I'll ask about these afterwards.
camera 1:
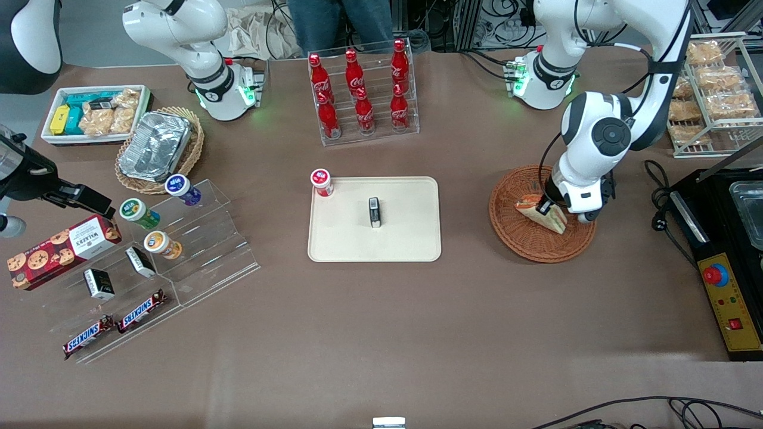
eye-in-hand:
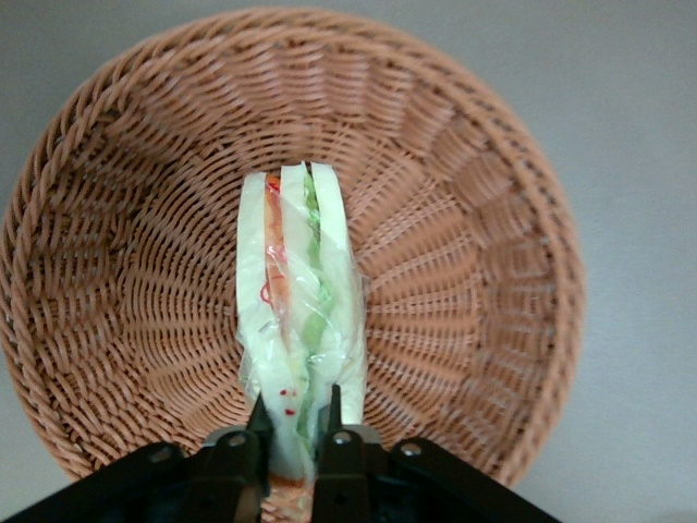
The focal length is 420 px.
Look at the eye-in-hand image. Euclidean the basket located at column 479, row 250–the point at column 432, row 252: 2.8 cm.
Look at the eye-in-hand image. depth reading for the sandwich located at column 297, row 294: 15.2 cm.
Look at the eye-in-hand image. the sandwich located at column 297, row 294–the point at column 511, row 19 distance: 19.8 cm.
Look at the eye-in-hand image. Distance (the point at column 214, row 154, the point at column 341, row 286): 13.1 cm.
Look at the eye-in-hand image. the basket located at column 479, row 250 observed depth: 24.4 cm.
